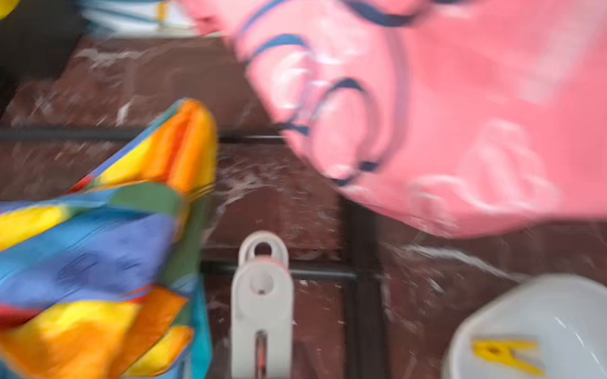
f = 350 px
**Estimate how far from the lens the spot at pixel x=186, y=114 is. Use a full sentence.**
Looking through the camera, the spot at pixel x=186, y=114 is about 28.1 cm away.

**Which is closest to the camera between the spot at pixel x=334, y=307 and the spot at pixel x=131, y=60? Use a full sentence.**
The spot at pixel x=334, y=307 and the spot at pixel x=131, y=60 differ in depth, and the closer of them is the spot at pixel x=334, y=307.

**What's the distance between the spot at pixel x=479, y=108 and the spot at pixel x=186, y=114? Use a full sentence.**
distance from the spot at pixel x=479, y=108 to the spot at pixel x=186, y=114 is roughly 21.2 cm

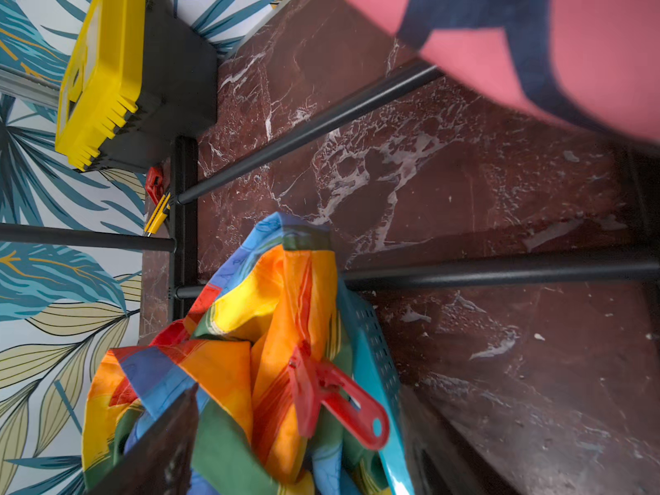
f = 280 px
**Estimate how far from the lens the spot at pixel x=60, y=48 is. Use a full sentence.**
Looking through the camera, the spot at pixel x=60, y=48 is about 46.3 cm away.

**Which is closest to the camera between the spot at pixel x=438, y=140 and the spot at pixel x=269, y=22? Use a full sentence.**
The spot at pixel x=438, y=140 and the spot at pixel x=269, y=22 differ in depth, and the closer of them is the spot at pixel x=438, y=140.

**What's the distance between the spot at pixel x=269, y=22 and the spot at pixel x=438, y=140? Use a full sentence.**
distance from the spot at pixel x=269, y=22 to the spot at pixel x=438, y=140 is roughly 33.1 cm

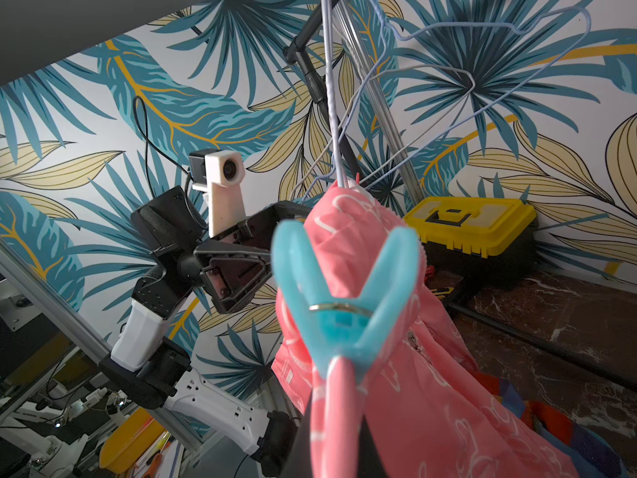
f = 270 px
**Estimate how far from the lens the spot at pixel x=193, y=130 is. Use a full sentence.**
Looking through the camera, the spot at pixel x=193, y=130 is about 70.3 cm away.

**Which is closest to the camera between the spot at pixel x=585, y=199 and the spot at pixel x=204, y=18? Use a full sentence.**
The spot at pixel x=585, y=199 and the spot at pixel x=204, y=18 differ in depth, and the closer of them is the spot at pixel x=585, y=199.

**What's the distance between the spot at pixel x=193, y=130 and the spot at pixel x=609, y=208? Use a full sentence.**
distance from the spot at pixel x=193, y=130 to the spot at pixel x=609, y=208 is roughly 95.9 cm

